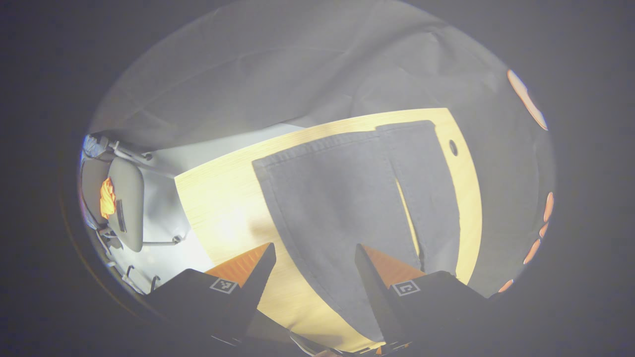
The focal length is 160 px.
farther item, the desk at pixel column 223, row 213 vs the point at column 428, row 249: the point at column 428, row 249
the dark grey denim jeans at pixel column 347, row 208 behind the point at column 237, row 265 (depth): 5.6 inches
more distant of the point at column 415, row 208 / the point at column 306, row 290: the point at column 415, row 208
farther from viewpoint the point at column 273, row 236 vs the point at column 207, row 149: the point at column 207, row 149
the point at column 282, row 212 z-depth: 8.4 inches
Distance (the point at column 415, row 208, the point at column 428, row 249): 5.2 inches
